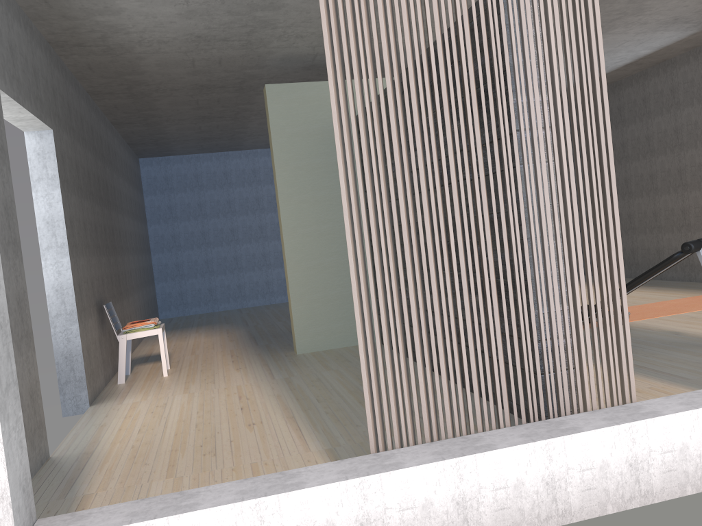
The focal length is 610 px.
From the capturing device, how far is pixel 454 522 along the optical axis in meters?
2.03

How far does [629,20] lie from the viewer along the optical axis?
226 inches

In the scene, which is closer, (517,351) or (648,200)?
(517,351)

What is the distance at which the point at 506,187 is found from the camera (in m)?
2.29

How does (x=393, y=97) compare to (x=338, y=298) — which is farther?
(x=338, y=298)

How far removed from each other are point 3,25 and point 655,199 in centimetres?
752

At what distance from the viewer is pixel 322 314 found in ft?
18.8

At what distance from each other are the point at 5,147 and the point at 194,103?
3.91 metres

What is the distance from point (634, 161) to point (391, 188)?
7248 mm

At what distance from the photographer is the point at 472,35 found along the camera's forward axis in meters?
3.16

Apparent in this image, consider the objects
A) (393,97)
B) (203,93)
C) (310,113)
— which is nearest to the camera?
(393,97)

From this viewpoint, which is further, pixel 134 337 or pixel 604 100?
pixel 134 337

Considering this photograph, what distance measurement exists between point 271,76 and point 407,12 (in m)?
4.28

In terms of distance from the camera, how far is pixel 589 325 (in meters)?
5.46

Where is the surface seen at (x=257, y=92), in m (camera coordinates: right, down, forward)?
(-1.05, -1.92, 6.81)

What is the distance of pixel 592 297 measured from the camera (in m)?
2.37

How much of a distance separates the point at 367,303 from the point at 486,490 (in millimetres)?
751

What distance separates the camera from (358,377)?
4.47 m

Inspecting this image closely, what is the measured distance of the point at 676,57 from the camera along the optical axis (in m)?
7.37

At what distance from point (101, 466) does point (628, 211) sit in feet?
25.2

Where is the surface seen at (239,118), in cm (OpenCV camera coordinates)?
(-148, -192, 810)

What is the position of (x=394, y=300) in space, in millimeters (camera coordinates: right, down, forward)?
(157, 135, 2191)

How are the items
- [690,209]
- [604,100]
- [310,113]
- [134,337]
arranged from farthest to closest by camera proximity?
[690,209] → [310,113] → [134,337] → [604,100]
